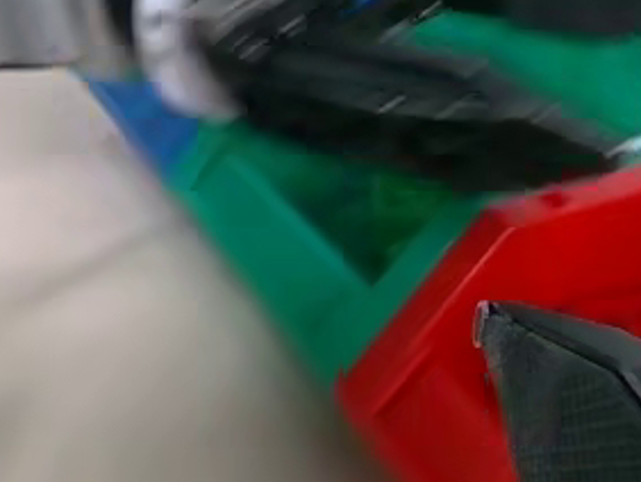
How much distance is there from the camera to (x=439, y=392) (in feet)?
0.748

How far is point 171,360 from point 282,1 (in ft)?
0.460

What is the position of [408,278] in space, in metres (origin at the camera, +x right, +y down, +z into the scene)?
(0.022, 0.010, 0.243)

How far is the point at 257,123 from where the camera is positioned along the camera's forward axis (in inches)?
7.50

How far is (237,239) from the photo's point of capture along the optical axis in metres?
0.299

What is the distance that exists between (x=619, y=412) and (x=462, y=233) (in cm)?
16.0

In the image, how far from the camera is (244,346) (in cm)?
29.8

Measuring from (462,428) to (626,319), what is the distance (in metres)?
0.072

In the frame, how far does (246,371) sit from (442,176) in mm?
132

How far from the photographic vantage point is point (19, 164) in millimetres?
389

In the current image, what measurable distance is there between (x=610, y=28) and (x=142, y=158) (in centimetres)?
22.4

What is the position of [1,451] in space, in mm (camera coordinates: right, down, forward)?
(-95, 63, 255)

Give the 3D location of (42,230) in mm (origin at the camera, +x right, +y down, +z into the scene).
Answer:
(-112, -4, 351)

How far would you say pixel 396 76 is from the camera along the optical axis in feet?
0.565

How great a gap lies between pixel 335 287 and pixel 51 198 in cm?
16.4

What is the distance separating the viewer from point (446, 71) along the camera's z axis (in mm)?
171

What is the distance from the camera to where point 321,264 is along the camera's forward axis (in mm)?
268

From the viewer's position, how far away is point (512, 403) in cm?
9.9
